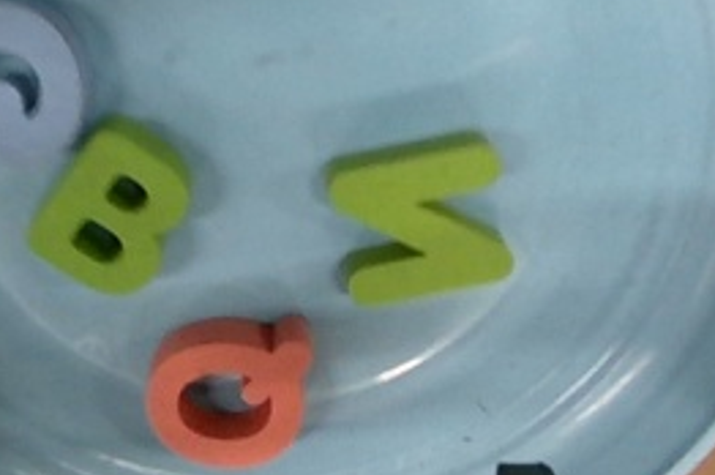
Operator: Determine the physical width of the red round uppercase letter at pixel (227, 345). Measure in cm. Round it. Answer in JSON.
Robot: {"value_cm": 3}
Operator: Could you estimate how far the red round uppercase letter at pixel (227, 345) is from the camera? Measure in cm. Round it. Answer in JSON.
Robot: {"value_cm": 21}
